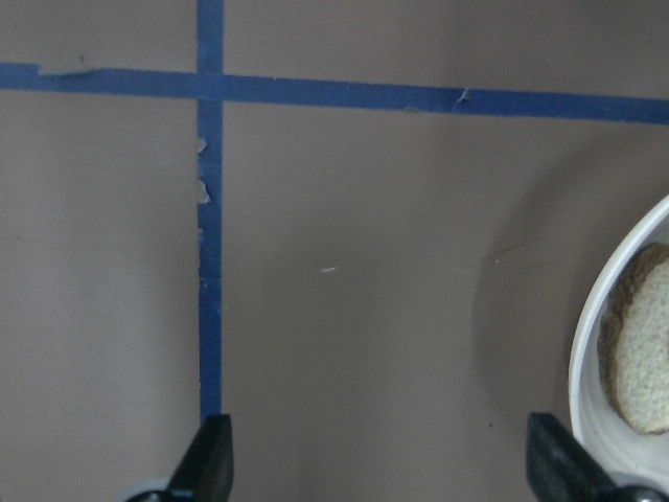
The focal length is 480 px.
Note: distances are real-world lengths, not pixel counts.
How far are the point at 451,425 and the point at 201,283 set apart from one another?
0.419ft

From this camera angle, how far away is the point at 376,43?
0.597 feet

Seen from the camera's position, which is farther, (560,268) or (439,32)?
(560,268)

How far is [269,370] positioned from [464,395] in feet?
0.288

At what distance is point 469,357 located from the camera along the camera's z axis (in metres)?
0.212

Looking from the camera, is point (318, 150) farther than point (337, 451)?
No

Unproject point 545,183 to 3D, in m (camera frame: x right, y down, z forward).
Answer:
(0.084, -0.028, 0.196)

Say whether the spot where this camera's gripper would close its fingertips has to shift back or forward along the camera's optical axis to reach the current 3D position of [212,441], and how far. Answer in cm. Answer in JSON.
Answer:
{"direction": "back", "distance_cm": 3.3}

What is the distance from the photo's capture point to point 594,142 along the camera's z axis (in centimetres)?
19.4

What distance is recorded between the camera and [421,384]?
0.215 m

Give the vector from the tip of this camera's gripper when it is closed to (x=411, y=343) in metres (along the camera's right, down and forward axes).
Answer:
(0.020, -0.018, 0.050)

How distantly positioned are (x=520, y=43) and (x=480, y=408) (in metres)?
0.154

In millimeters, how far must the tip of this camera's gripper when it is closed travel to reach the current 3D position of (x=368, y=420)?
61

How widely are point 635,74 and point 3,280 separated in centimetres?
26.5

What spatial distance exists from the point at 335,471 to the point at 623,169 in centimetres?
18.1

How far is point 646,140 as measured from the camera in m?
0.194

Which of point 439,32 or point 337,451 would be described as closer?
point 439,32

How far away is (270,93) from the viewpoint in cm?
18.4

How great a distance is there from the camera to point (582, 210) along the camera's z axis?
0.653ft

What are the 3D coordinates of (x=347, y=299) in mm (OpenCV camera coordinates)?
(4, 20, 205)

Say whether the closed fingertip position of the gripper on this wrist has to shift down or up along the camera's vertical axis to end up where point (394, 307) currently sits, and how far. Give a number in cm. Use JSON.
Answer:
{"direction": "up", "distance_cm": 3.4}

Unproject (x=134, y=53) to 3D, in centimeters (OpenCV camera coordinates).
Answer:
(-7.5, -7.3, 17.9)

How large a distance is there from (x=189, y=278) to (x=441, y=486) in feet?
0.495

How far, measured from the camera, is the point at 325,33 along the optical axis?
180 mm

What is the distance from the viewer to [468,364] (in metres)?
0.213
